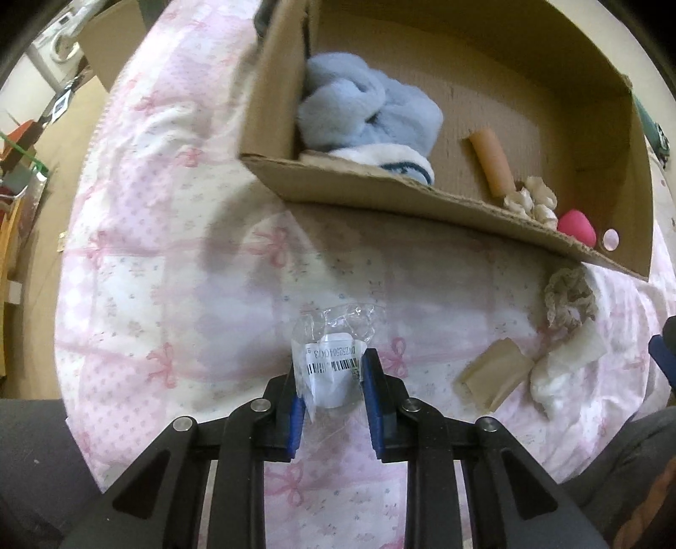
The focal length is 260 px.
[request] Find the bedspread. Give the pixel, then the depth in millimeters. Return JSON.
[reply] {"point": [169, 275], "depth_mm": 121}
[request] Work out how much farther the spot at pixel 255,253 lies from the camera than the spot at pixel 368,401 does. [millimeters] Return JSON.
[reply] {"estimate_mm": 41}
